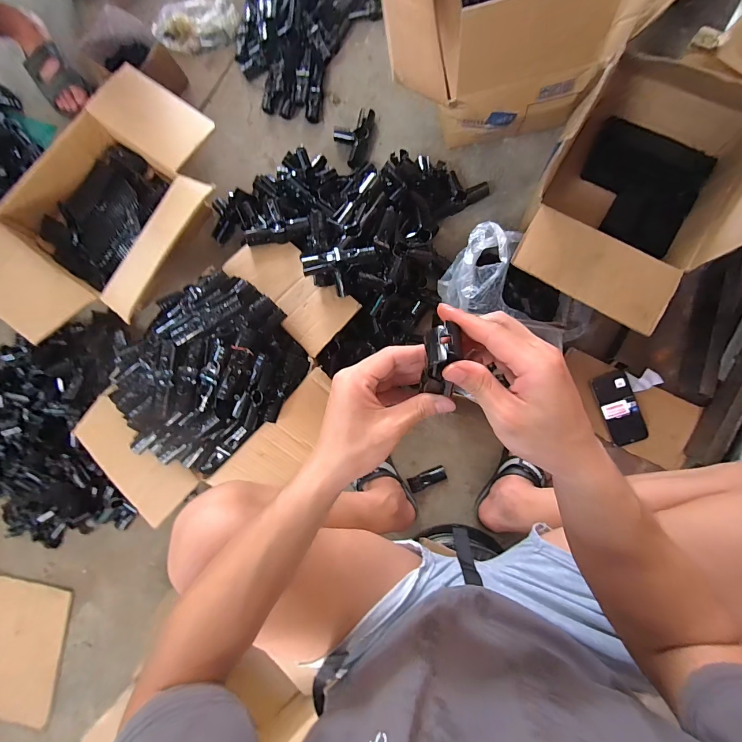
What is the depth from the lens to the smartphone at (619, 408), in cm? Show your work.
Opposite edges: (606, 373), (633, 443)
Physical span across the line of sight ≈ 15.2 cm
Apparent span = √((633 − 606)² + (443 − 373)²) = 75 px
Focal length ≈ 350 px
Distance from the camera = focal length × physical span ÷ apparent span = 350 × 15.2 ÷ 75 = 70.9 cm
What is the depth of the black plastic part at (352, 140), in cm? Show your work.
Opposite edges: (360, 110), (360, 167)
Physical span across the line of sight ≈ 13.5 cm
Apparent span = 167 − 110 = 57 px
Distance from the camera = focal length × physical span ÷ apparent span = 350 × 13.5 ÷ 57 = 82.9 cm
